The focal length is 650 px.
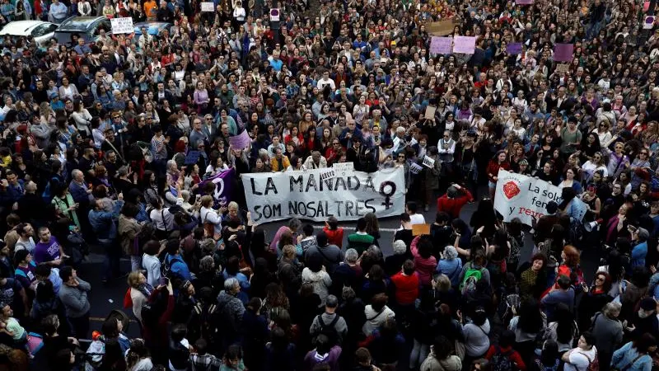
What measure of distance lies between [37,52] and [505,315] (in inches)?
546

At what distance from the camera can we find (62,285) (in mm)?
8016

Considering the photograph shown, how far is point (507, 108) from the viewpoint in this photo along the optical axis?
560 inches

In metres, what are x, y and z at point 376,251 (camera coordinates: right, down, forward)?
(0.59, 0.84, 8.34)

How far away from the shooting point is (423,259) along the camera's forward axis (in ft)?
27.8

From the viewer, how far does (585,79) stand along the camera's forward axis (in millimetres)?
16422

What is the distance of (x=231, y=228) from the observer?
918 centimetres

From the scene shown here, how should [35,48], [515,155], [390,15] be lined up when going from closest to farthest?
[515,155], [35,48], [390,15]

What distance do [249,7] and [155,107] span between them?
995 cm

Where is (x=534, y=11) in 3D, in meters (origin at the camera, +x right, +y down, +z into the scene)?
(6.97, -5.91, 22.30)

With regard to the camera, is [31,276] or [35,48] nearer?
[31,276]

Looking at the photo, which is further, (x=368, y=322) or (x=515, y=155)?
(x=515, y=155)

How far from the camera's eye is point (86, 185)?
1041 centimetres

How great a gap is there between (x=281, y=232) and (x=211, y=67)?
373 inches

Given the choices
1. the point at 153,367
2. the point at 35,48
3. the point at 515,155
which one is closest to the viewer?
the point at 153,367

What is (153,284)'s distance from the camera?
8.36 meters

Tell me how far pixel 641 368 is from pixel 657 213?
3.52 meters

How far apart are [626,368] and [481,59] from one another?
1293 centimetres

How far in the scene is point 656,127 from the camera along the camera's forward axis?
12664 millimetres

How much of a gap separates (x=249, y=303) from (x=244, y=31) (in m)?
13.7

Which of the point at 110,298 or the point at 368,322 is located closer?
the point at 368,322

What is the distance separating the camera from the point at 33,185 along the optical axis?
985 centimetres

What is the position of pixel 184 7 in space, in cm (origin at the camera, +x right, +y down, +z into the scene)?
(-527, -650, 2388)
